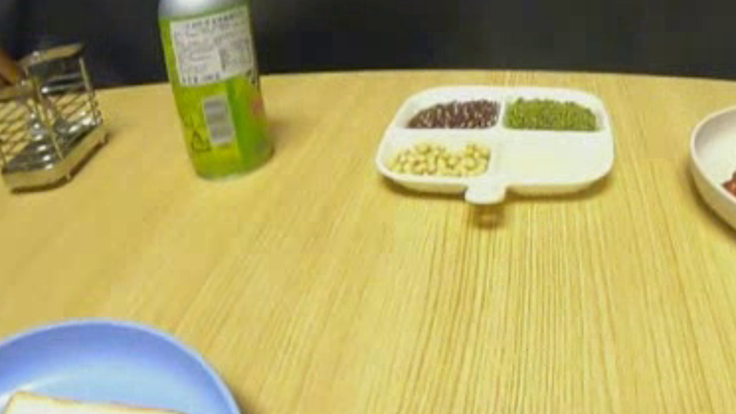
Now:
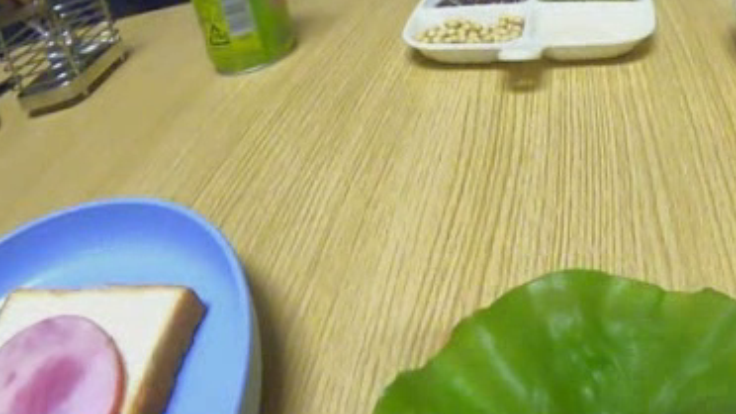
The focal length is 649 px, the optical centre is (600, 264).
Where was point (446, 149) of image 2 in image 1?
[415, 287]
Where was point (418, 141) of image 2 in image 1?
[389, 276]
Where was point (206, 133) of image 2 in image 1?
[189, 244]
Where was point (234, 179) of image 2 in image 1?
[218, 297]
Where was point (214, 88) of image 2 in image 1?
[195, 192]
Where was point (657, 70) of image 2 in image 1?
[612, 207]
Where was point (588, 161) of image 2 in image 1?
[543, 303]
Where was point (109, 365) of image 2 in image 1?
out of view
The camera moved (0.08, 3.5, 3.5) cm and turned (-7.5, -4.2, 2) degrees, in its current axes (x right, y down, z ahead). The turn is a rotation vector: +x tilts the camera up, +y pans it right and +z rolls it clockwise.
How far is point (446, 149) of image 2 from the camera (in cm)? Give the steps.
Same point in image 1: (415, 287)
Lens distortion: too large to triangulate
Estimated depth ~ 30.5 cm
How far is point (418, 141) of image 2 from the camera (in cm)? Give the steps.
Same point in image 1: (389, 276)
Lens distortion: too large to triangulate
Estimated depth ~ 31.1 cm
